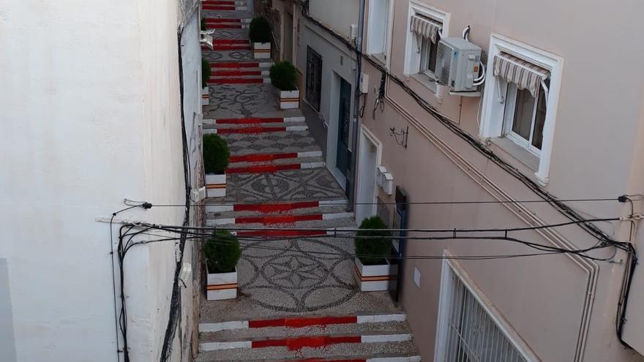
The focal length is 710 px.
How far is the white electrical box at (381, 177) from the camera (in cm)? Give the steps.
Edge pixels: (381, 165), (381, 187)
True size ≈ 35.8 cm
Size in pixels = 187 − 165 = 22 px
Distance = focal length × true size / size in pixels = 710 × 35.8 / 22 = 1155.4 cm
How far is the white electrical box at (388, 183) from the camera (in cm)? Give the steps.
Edge pixels: (388, 172), (387, 194)
True size ≈ 35.4 cm
Size in pixels = √((388 − 387)² + (194 − 172)²) = 22 px
Distance = focal length × true size / size in pixels = 710 × 35.4 / 22 = 1142.5 cm
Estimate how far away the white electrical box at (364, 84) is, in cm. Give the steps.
Edge pixels: (364, 73), (364, 93)
True size ≈ 36.5 cm
Size in pixels = 93 − 73 = 20 px
Distance = focal length × true size / size in pixels = 710 × 36.5 / 20 = 1295.8 cm
